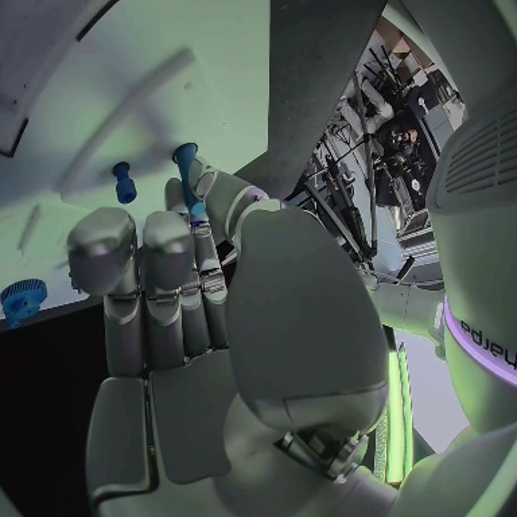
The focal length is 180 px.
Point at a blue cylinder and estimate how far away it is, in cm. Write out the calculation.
Location: (125, 191)
Endpoints: (118, 162), (128, 202)
Apparent span = √((128 - 118)² + (202 - 162)²) = 41 px
Actual span ≈ 2.3 cm
Distance from the camera = focal length · actual span / apparent span = 180 · 2.3 / 41 = 10.1 cm
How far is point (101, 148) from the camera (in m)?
0.08
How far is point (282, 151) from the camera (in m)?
0.27
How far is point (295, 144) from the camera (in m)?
0.27
